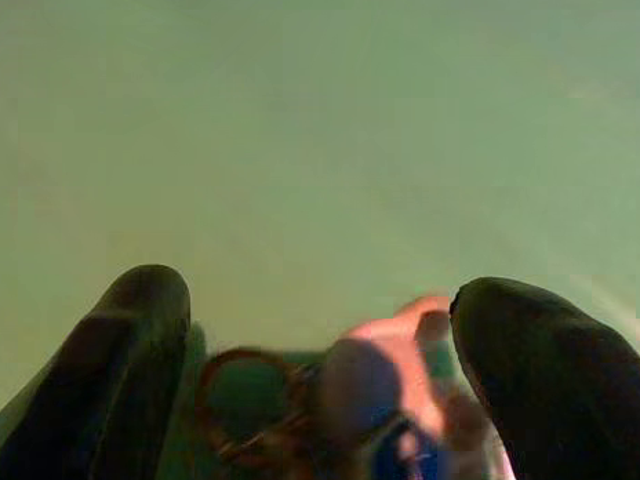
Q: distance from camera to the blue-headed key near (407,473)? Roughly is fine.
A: 10 cm
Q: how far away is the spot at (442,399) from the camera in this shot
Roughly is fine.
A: 12 cm
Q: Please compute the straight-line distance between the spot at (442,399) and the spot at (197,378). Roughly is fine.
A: 5 cm
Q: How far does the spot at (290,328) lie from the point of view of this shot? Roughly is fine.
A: 13 cm
